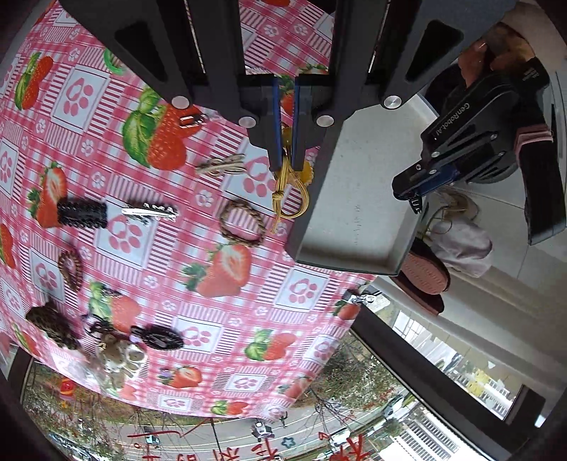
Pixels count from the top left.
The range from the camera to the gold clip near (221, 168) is 0.220 m.
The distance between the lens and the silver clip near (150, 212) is 0.197 m.
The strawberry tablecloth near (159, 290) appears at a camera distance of 0.228 m.
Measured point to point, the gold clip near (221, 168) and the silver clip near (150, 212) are 0.092 m apart.
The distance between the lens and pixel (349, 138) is 0.265 m.
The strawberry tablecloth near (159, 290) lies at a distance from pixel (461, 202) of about 0.841 m.
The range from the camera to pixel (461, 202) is 0.575 m.
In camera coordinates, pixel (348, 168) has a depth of 0.277 m.
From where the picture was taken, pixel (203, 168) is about 0.209 m away.
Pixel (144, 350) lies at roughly 0.238 m from the camera.
